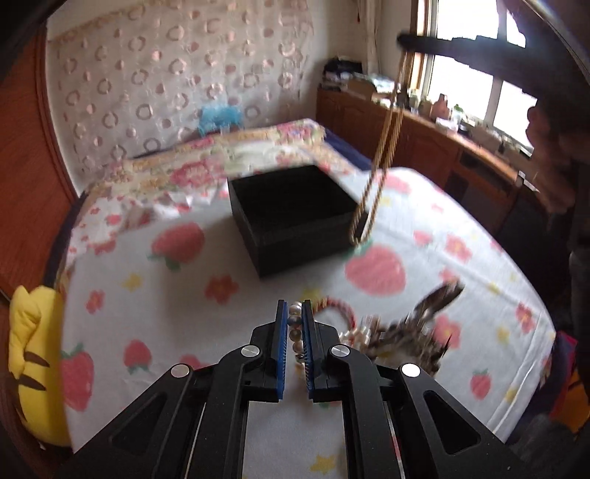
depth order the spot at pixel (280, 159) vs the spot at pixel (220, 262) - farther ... The spot at pixel (280, 159).
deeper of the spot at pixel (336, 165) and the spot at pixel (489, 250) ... The spot at pixel (336, 165).
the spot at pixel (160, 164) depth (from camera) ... 1004 mm.
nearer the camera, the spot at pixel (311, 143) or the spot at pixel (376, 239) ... The spot at pixel (376, 239).
